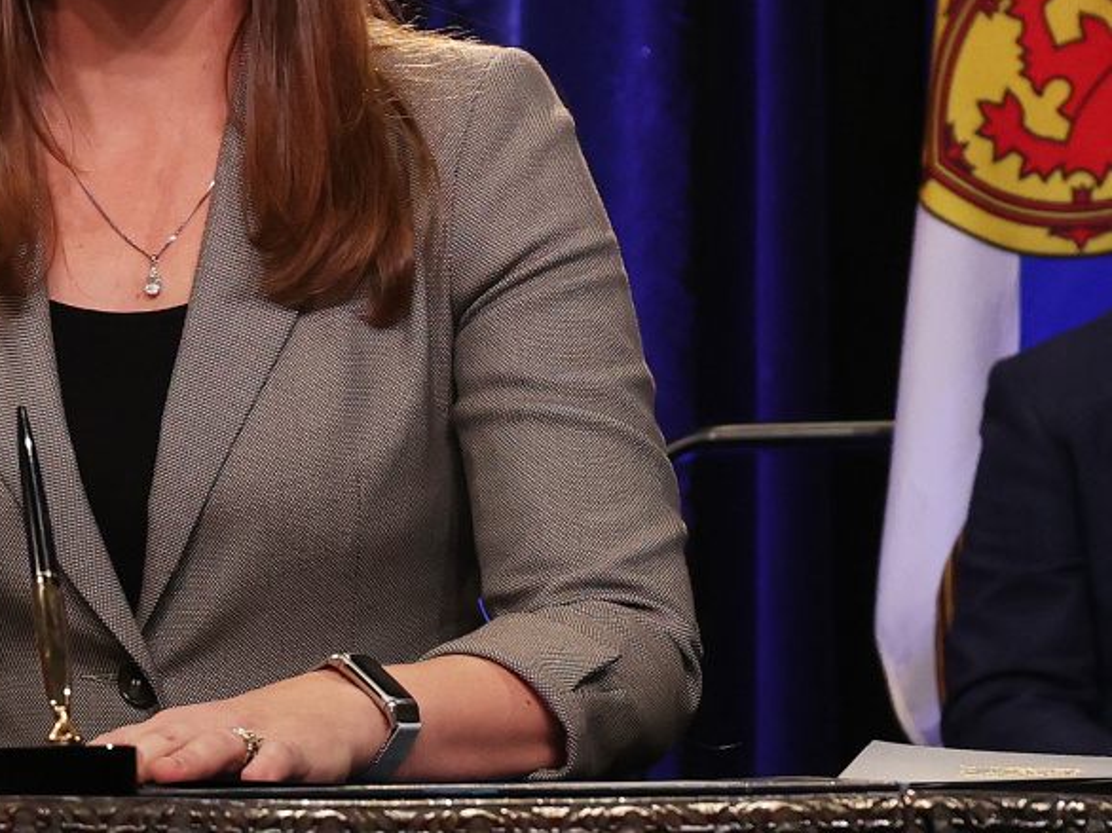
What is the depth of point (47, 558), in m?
1.978
